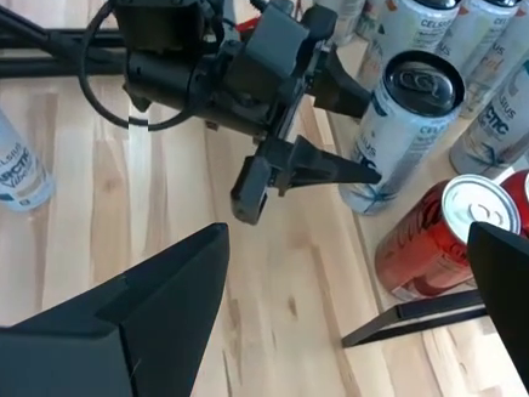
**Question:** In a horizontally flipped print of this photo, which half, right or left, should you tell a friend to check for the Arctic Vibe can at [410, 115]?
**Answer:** left

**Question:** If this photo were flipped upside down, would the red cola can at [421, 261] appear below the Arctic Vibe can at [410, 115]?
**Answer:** no

